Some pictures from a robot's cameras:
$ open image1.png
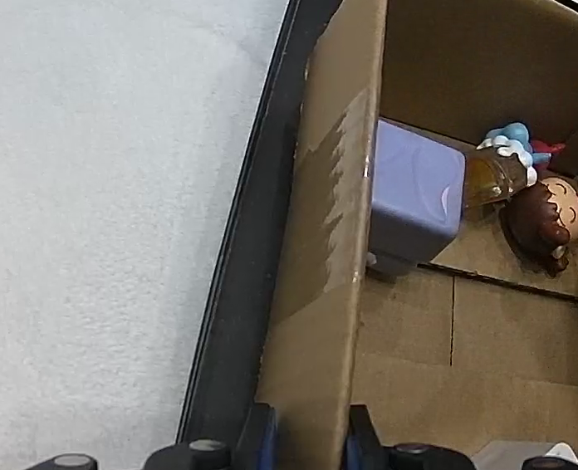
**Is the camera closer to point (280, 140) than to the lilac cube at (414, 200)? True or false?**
False

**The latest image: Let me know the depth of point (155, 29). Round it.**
27 cm

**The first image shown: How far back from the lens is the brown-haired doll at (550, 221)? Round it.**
24 cm

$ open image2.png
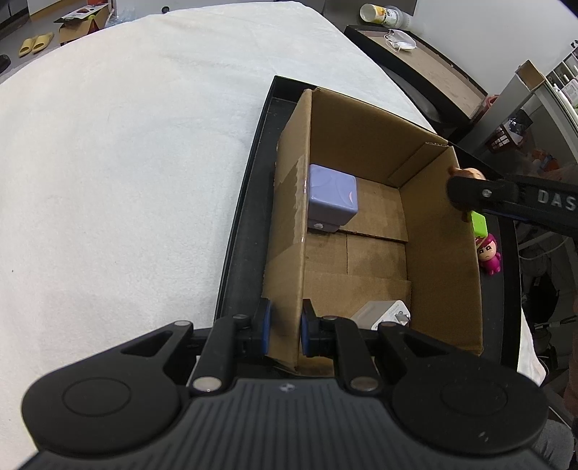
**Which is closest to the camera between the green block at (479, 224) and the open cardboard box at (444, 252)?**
The open cardboard box

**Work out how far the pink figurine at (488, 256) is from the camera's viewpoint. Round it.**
28 cm

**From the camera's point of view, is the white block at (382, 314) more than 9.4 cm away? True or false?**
True

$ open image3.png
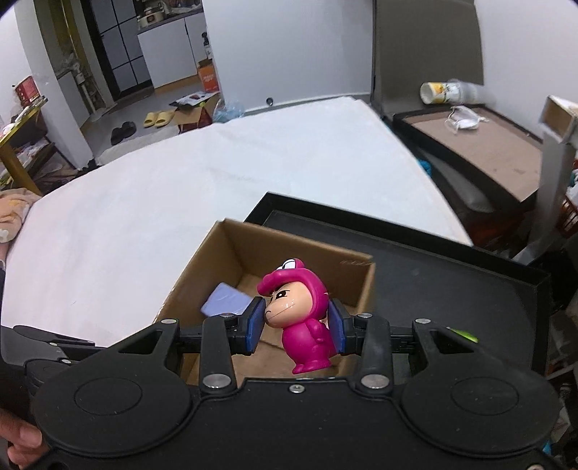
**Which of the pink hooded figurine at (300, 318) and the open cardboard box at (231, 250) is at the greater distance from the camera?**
The open cardboard box

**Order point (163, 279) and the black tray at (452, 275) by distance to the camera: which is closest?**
The black tray at (452, 275)

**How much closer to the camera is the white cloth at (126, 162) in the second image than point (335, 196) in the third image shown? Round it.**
16 cm

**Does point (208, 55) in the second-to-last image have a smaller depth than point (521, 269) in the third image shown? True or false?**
False

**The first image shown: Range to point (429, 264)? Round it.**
25 cm

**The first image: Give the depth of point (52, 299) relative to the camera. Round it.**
21 cm

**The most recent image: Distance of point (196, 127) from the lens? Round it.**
135 cm

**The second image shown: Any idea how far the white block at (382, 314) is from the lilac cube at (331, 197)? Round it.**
10 cm

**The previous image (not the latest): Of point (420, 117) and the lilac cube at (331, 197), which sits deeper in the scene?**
Point (420, 117)

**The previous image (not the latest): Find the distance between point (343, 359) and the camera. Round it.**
7 cm

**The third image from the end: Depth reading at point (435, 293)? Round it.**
24 cm

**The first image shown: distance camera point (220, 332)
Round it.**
22 cm

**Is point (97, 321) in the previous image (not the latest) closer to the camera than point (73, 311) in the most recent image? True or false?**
True

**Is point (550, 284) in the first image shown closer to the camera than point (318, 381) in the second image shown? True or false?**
False

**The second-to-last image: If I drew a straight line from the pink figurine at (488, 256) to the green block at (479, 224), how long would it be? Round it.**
6 cm

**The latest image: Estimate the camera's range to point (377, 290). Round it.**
29 cm

